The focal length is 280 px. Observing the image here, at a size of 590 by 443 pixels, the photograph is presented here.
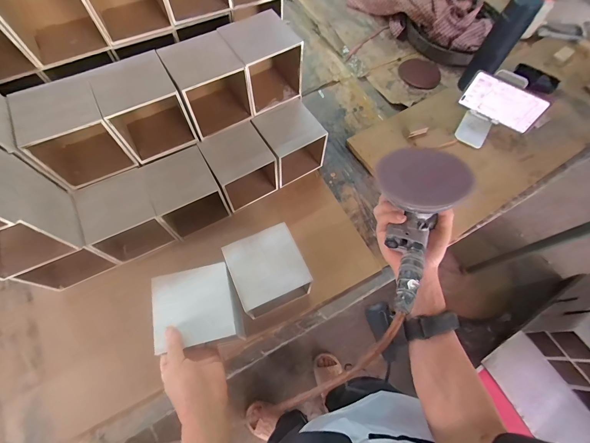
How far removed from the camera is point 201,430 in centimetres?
32.4

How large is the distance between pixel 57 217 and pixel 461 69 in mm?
974

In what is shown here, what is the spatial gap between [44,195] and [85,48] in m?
0.281

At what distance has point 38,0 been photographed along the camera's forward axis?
1.499ft

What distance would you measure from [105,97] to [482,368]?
1.523m

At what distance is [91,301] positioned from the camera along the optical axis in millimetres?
506

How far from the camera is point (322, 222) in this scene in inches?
23.07

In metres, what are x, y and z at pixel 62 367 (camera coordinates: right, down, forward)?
(-0.388, 0.243, 0.472)

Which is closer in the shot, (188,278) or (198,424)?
(198,424)

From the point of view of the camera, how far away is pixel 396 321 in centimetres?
30.2

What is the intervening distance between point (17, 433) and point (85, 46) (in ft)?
2.124

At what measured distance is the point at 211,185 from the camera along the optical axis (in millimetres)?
503

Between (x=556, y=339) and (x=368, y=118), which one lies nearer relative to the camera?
(x=368, y=118)

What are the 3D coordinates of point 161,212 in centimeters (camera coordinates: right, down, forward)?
(-22.4, -1.6, 47.4)

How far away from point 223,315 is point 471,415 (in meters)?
0.323

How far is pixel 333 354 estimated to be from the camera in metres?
1.199

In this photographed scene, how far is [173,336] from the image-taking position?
0.378 m

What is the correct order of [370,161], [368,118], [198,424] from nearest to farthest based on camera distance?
1. [198,424]
2. [370,161]
3. [368,118]

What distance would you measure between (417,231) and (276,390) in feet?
3.625

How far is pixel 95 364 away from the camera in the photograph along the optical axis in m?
0.484

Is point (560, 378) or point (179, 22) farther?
point (560, 378)

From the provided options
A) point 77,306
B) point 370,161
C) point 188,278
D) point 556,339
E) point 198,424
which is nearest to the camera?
point 198,424

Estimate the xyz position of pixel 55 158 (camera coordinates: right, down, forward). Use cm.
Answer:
(-43.1, -11.3, 50.8)
